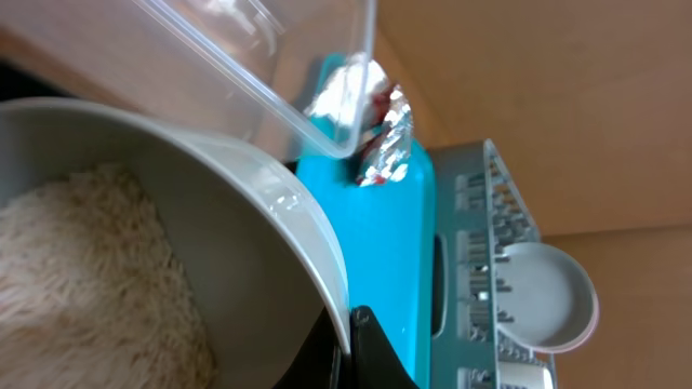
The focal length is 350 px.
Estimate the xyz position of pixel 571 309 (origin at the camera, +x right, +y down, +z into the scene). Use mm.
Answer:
(415, 210, 643)

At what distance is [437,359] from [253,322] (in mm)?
407

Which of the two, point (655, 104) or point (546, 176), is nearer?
point (655, 104)

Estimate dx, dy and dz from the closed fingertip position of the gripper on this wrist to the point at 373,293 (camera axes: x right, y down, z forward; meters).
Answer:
(0.032, 0.079, 0.309)

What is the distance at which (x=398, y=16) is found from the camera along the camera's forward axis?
1.768 feet

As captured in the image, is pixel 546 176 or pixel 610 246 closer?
pixel 546 176

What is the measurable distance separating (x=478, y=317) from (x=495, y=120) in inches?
16.28

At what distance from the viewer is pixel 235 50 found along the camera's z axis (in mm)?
295

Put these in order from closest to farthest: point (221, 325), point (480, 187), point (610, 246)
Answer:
point (221, 325)
point (480, 187)
point (610, 246)

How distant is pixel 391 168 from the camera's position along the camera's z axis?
1.353ft

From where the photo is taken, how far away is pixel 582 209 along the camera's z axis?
0.96 metres

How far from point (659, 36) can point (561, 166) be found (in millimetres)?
345

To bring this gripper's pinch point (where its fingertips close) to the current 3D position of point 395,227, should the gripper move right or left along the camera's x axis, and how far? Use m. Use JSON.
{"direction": "right", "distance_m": 0.065}

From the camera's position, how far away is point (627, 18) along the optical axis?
49.2 centimetres

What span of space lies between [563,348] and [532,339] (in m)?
0.05

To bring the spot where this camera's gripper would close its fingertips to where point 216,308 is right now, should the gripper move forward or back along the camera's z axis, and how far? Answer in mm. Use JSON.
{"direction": "forward", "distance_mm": 44}

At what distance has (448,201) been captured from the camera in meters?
0.56

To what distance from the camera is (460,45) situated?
0.57m

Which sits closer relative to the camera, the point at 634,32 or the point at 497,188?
the point at 634,32

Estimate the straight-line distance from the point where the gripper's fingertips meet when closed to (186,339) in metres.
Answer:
0.08

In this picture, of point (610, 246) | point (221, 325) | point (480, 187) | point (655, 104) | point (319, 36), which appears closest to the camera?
point (221, 325)

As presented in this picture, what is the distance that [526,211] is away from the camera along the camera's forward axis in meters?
0.82

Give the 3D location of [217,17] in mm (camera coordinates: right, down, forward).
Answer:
(-106, -146, 286)

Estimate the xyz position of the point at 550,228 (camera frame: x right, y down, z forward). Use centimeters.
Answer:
(63.5, 10.2, 108.7)

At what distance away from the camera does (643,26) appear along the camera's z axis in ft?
1.63

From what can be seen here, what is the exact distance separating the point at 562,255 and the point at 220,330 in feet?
2.32

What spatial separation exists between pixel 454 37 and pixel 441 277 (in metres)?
0.38
